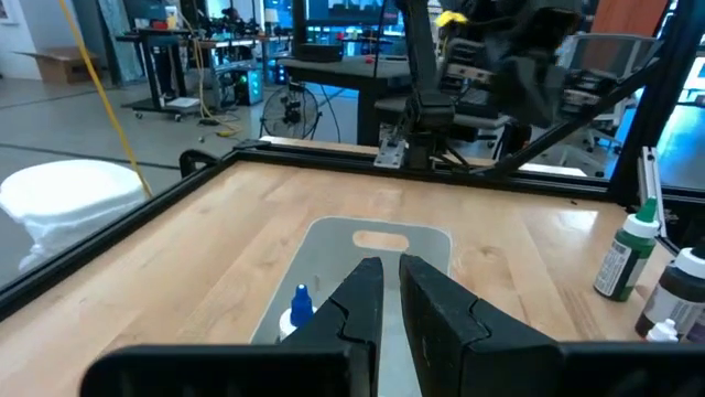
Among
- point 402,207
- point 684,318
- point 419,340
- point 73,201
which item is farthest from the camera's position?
point 73,201

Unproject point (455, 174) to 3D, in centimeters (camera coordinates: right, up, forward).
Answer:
(18.8, 5.3, 66.9)

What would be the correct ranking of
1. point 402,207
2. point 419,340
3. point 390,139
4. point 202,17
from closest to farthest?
1. point 419,340
2. point 402,207
3. point 390,139
4. point 202,17

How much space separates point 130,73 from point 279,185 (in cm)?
552.5

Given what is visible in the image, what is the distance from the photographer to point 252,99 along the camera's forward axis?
4.554m

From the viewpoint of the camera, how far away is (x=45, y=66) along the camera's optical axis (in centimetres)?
497.1

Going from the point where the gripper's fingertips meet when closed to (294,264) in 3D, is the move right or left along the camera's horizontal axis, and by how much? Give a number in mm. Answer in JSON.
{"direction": "left", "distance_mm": 62}

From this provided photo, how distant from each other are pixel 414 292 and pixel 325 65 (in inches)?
45.79

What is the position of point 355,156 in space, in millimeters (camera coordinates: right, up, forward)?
(0, 97, 743)

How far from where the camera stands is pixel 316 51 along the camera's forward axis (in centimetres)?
115.6

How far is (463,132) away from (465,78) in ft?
1.759

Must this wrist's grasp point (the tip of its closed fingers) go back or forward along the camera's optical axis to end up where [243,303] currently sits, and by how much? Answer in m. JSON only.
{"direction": "forward", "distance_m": 0.259}

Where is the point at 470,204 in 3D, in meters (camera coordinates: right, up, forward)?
(0.194, -0.003, 0.598)

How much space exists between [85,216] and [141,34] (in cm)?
337.3

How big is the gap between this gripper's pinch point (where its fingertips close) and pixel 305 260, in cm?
23.7

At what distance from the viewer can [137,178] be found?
120.0cm

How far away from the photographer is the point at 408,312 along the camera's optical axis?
0.312 ft

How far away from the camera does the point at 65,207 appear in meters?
1.015

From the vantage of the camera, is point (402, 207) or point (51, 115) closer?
point (402, 207)

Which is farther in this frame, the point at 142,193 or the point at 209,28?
the point at 209,28

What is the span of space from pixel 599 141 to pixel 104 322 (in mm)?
4147

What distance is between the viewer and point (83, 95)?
4788 millimetres

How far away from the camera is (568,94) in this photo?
1.282ft

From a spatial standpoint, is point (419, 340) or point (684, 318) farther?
point (684, 318)

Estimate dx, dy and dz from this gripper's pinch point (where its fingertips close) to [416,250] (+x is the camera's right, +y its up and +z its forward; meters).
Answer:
(0.052, -0.029, 0.249)

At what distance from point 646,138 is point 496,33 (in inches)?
14.80

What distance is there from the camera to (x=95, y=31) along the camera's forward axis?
4.796 m
